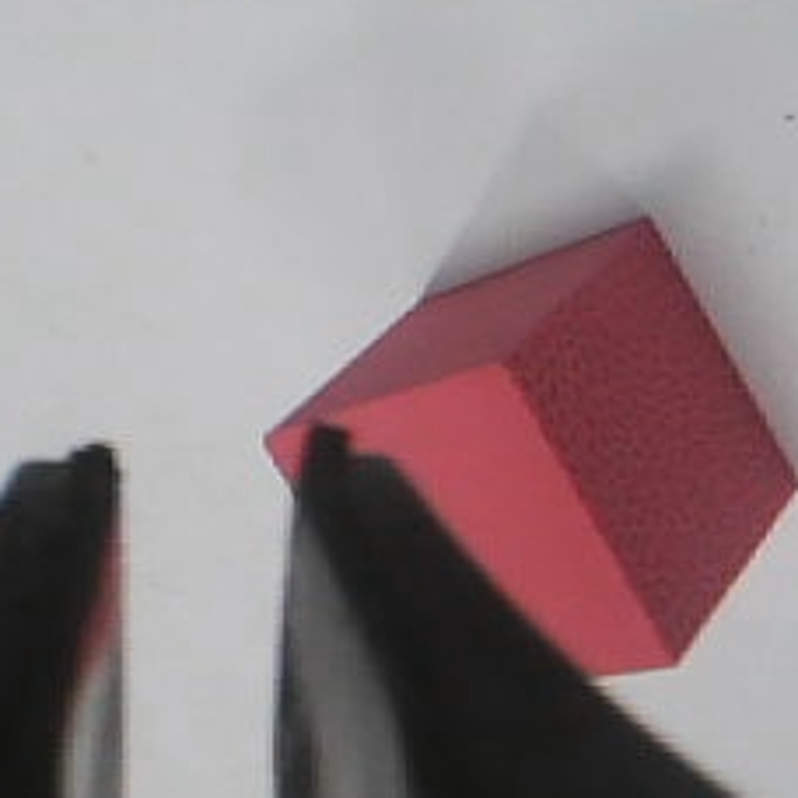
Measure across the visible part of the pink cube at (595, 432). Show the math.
True size ≈ 7.5 cm
Edges: (415, 312), (758, 541)
Apparent size = √((758 - 415)² + (541 - 312)²) = 412 px
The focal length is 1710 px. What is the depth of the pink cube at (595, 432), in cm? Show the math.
Depth = focal length × true size / apparent size = 1710 × 7.5 / 412 = 31.1 cm
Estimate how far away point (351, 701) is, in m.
0.092
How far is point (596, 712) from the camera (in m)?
0.083
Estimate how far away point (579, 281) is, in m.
0.304
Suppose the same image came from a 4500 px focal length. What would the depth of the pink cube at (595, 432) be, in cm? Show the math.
Depth = focal length × true size / apparent size = 4500 × 7.5 / 412 = 81.9 cm
